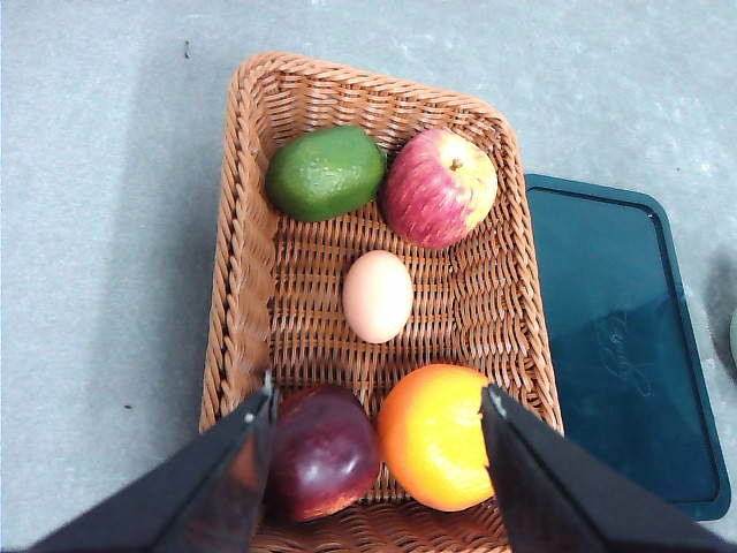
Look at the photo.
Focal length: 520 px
> How distant is pixel (562, 453) from the egg located at (379, 295)? (in mm)
About 222 mm.
> Is pixel (439, 118) less than 200 mm away from where the picture was taken?
No.
> Find the distance between the egg located at (379, 295) and the camera. (in mm)
About 312 mm.
> I'm checking: pixel (401, 419) further than 150 mm from the camera?
Yes.
